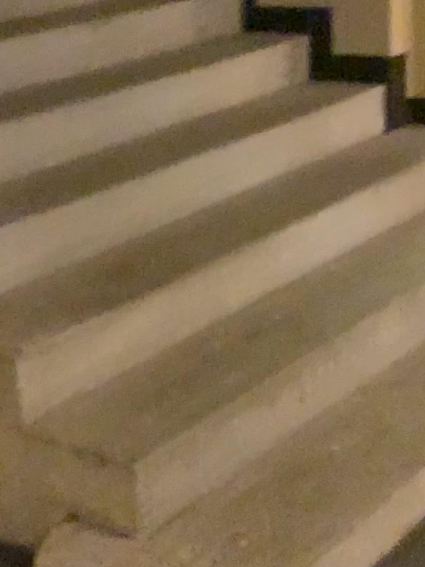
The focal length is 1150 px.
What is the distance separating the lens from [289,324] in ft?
9.26

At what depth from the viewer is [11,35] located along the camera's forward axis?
143 inches

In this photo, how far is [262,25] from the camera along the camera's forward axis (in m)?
3.99

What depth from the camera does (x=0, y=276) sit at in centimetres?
262

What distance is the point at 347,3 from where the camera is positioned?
3886 mm

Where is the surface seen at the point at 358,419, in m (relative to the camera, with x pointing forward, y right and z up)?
(2.67, 0.34, -0.31)

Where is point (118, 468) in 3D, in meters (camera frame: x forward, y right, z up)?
(2.24, -0.18, -0.36)

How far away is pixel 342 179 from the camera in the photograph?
3563 mm

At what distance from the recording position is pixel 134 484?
223 centimetres

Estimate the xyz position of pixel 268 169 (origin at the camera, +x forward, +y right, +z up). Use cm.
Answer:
(339, 16, 34)

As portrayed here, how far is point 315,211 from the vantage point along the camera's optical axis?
328 cm

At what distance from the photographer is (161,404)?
2.45 m
